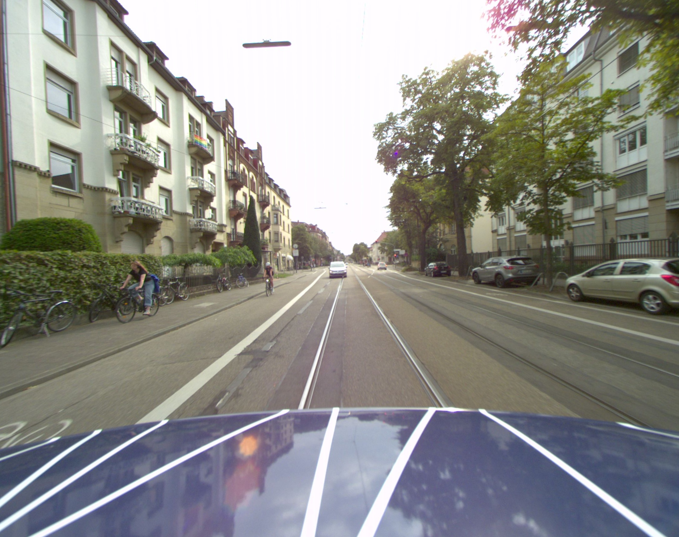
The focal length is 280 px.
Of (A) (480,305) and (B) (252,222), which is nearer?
(A) (480,305)

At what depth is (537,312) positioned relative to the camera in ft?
27.5

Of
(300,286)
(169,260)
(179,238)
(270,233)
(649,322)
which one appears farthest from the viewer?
(270,233)

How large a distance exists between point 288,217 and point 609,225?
5399cm

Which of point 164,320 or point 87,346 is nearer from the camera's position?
point 87,346

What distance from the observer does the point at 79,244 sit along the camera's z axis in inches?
338

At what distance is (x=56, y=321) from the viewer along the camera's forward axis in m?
6.72

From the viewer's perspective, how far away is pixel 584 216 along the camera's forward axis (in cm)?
2295

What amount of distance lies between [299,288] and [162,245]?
10.6m

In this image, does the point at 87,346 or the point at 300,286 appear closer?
the point at 87,346

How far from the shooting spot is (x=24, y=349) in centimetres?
588

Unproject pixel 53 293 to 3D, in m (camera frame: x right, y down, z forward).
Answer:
(-6.97, 0.60, 6.87)

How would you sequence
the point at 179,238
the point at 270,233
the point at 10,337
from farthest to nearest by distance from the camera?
the point at 270,233
the point at 179,238
the point at 10,337

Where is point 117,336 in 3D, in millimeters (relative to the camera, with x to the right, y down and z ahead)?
(-5420, 1654, 6901)

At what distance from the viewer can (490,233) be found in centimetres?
4428

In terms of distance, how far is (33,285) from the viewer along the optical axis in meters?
6.43

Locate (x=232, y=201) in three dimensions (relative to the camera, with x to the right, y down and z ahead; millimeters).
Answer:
(-12521, -7748, 32920)

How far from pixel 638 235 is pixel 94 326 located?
93.9ft

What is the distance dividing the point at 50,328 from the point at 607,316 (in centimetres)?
1431

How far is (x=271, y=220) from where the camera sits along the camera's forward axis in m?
49.3

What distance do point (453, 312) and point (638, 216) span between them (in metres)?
19.2

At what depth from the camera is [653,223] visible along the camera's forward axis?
57.9ft

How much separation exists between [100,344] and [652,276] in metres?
13.6
